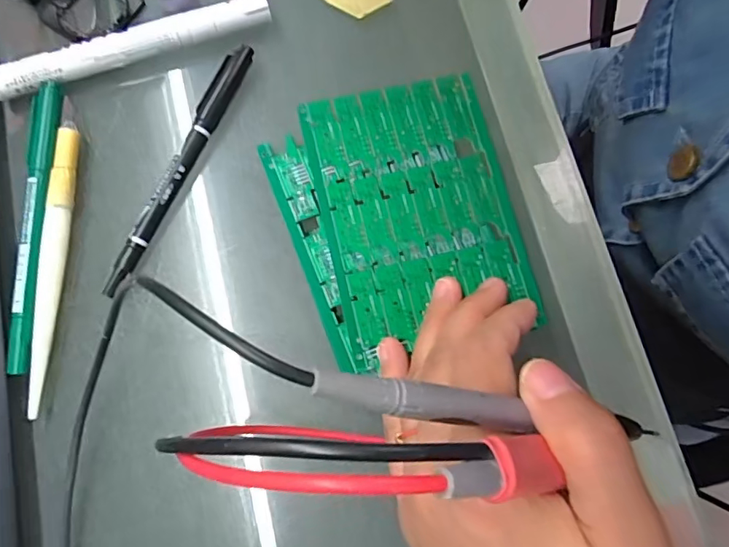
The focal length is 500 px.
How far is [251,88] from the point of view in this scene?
0.869ft

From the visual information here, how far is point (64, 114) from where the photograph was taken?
245 mm

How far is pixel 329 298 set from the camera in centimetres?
22.5

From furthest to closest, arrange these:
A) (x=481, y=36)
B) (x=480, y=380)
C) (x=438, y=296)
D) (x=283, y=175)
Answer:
(x=481, y=36) → (x=283, y=175) → (x=438, y=296) → (x=480, y=380)

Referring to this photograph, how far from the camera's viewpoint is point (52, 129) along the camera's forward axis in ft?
0.794

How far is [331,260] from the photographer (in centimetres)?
22.9

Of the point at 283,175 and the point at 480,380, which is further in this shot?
the point at 283,175

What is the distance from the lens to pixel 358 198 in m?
0.235

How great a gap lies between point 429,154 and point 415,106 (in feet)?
0.087

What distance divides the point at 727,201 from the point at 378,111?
0.166 metres

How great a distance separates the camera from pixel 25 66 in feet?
0.801

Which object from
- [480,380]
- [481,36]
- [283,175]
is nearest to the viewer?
[480,380]

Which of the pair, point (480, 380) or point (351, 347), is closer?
point (480, 380)

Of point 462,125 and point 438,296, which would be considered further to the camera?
point 462,125

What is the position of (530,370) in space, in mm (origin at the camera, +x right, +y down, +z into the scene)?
(51, 29, 153)

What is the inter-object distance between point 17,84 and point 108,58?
0.045m

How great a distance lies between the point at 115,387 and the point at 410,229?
0.498 feet

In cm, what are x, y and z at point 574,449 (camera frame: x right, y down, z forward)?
(5.6, 4.7, 13.3)

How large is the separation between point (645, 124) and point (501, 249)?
0.109m

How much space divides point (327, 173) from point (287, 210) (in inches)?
1.02

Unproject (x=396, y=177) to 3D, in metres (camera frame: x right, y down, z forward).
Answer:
(0.015, -0.045, 0.238)

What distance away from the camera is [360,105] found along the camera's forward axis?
24.6cm

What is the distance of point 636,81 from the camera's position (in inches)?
10.38
